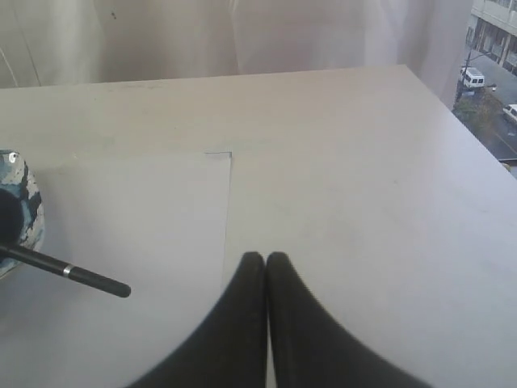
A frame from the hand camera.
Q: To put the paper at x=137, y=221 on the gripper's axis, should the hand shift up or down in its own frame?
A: In the gripper's frame, pointing straight at the paper at x=137, y=221 requires the gripper to move down.
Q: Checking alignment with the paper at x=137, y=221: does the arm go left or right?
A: Confirmed: left.
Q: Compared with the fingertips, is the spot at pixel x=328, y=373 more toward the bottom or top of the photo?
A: The spot at pixel x=328, y=373 is closer to the bottom edge than the fingertips.
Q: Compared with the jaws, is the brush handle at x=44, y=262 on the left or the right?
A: Left for the brush handle at x=44, y=262.
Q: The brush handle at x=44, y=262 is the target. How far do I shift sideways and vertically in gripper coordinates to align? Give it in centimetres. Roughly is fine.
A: It's 16 cm left and 9 cm down in the gripper's frame.
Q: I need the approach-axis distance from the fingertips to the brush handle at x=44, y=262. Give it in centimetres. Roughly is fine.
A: Looks like 15 cm.
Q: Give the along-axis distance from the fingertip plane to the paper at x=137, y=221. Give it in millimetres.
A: 258 mm ahead.
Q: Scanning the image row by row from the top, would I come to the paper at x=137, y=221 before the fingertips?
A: Yes.
